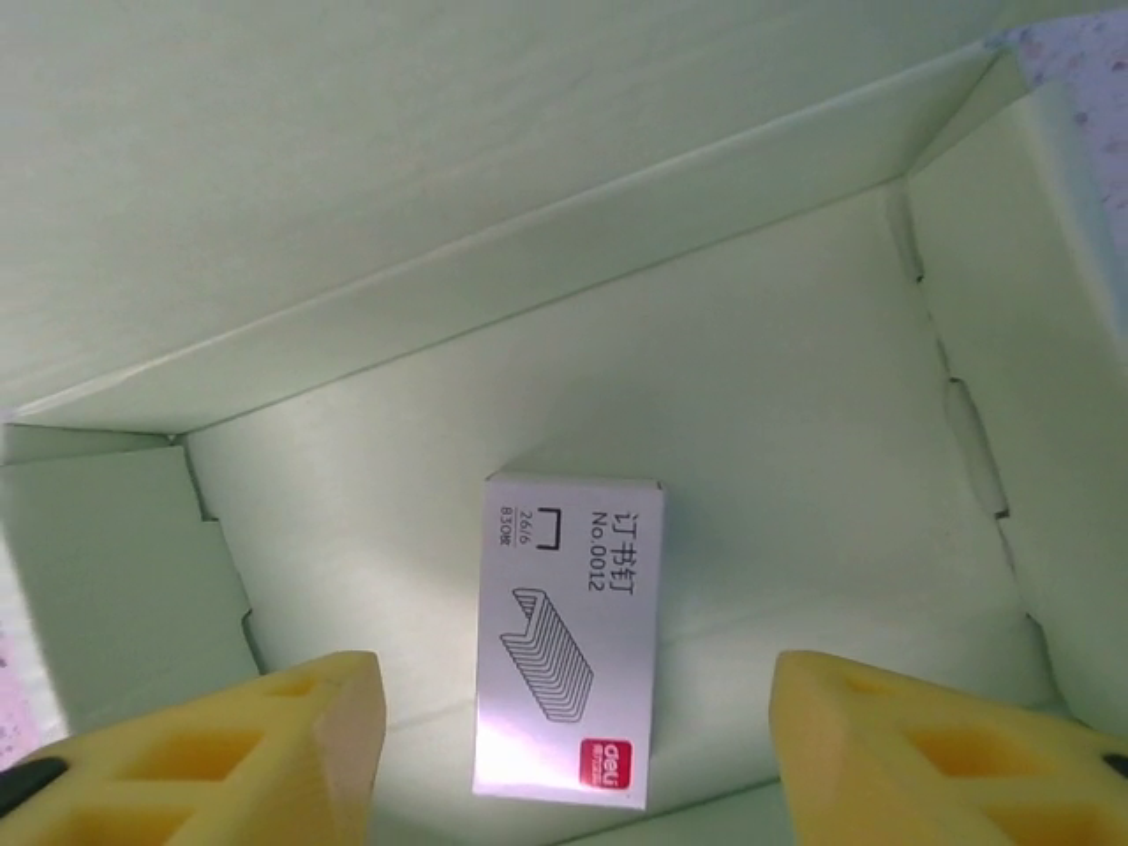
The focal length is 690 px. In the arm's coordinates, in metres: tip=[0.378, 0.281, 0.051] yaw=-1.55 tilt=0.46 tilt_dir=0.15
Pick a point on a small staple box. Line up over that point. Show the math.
Small staple box: pixel (568, 638)
Spot straight below the gripper: (584, 639)
Gap right in the picture ≈ -0.002 m
Gap up in the picture ≈ 0.000 m
Picture right, in the arm's axes = (cos(yaw), sin(yaw)) = (cos(-1.55), sin(-1.55)) = (0.021, -1.000)
Picture up, in the arm's axes = (-sin(yaw), cos(yaw)) = (1.000, 0.021)
Move = gap right · picture right + gap up · picture up = -0.002 · (0.021, -1.000) + 0.000 · (1.000, 0.021) = (0.000, 0.002) m
Goal = tip + move = (0.378, 0.281) + (0.000, 0.002) = (0.378, 0.283) m
Distance to move = √(0.000² + 0.002²) = 0.002 m
Lined up before moving (within 0.02 m)? 0.002 < 0.02, so yes
